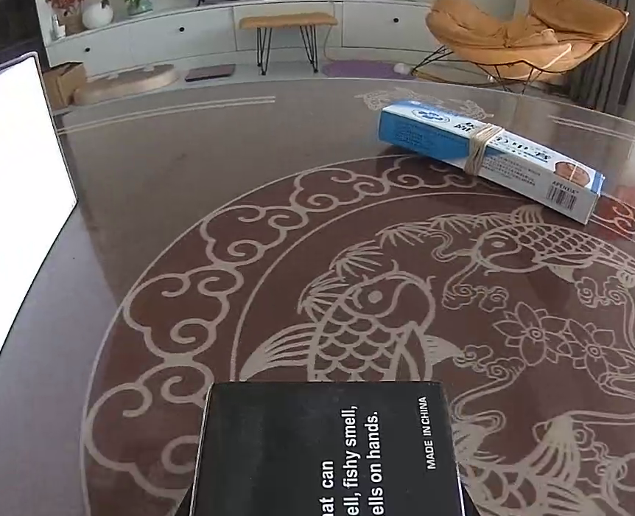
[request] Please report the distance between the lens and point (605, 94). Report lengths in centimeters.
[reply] Roughly 205.8 centimeters from the viewpoint.
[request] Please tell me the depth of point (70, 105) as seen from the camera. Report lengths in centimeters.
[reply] The depth is 231.0 centimeters.
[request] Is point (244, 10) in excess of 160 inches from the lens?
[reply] Nope.
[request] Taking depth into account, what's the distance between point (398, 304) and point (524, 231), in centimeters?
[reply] 9.9 centimeters
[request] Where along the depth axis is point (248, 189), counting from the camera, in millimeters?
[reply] Somewhere near 257 millimeters.
